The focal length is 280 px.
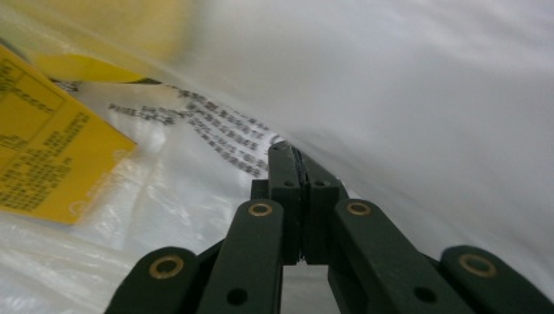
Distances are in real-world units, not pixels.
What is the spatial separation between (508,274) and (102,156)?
0.421 feet

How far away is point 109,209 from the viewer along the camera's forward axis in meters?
0.12

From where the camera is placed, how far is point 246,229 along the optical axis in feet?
0.21

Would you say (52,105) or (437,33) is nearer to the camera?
(52,105)

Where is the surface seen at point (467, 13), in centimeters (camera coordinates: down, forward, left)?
(-6.9, 13.5, -9.2)

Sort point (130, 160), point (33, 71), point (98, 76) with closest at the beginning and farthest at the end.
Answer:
point (33, 71)
point (130, 160)
point (98, 76)

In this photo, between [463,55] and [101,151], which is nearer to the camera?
[101,151]

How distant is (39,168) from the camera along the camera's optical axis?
0.299 feet

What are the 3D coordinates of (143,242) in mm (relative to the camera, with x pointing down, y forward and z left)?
(29, 97, 46)

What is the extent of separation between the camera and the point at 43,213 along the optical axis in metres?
0.10

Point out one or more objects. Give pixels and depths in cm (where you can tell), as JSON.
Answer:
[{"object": "carton", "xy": [45, 162], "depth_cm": 9.2}, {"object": "printed film", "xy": [196, 140]}]

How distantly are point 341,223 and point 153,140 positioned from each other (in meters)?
0.08

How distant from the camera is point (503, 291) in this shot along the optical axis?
51 millimetres

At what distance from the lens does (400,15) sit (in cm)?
14.2

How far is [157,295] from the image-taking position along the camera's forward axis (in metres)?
0.05

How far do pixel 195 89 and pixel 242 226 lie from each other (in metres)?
0.08

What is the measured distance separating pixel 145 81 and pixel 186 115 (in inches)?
1.14

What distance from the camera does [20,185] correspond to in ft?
0.29
